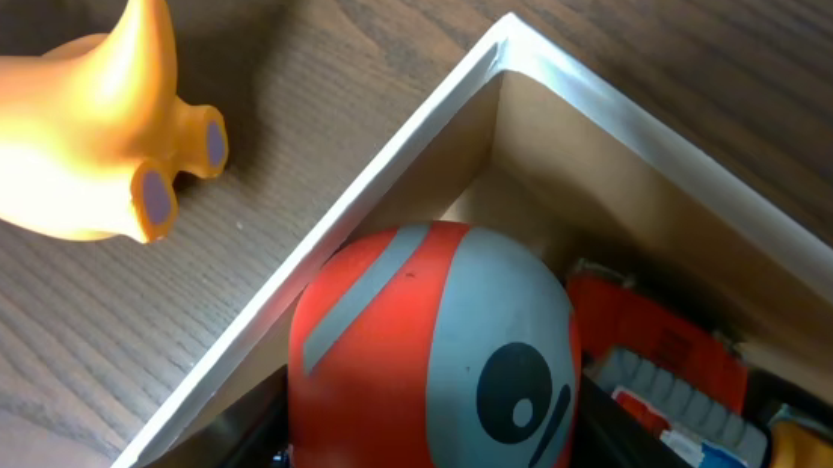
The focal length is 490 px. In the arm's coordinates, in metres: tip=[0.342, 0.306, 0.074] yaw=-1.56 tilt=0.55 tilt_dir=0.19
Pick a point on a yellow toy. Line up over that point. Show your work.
Yellow toy: at (79, 135)
Going straight down, the gripper lands at: (427, 405)
Error right in the picture ≈ -0.099 m
Error up in the picture ≈ 0.062 m
Picture right, in the arm's axes = (cos(yaw), sin(yaw)) = (cos(-1.56), sin(-1.56)) = (0.011, -1.000)
Picture up, in the arm's axes = (-sin(yaw), cos(yaw)) = (1.000, 0.011)
Move = error right × picture right + error up × picture up = -0.099 × (0.011, -1.000) + 0.062 × (1.000, 0.011) = (0.061, 0.100) m
Goal = tip + move = (0.342, 0.306) + (0.061, 0.100) = (0.403, 0.406) m
Distance to move = √(0.061² + 0.100²) = 0.117 m
Lined up already (within 0.02 m)? 0.117 ≥ 0.02, so no
